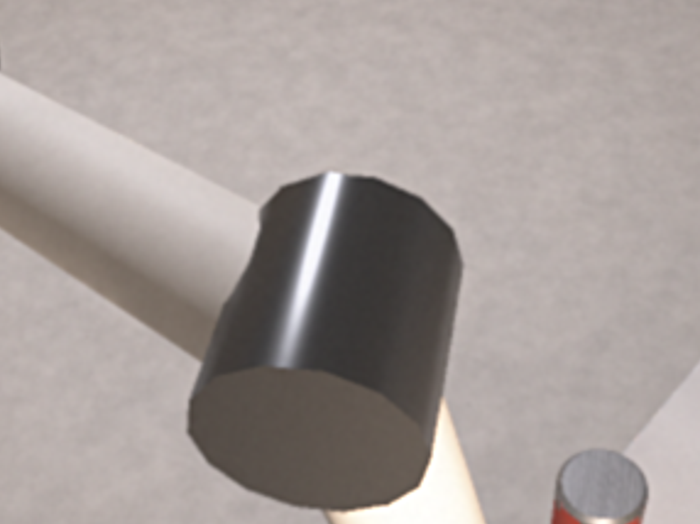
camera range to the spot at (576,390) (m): 1.87
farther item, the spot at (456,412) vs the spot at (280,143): spot at (280,143)
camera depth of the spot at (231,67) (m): 2.66
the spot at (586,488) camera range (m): 0.73
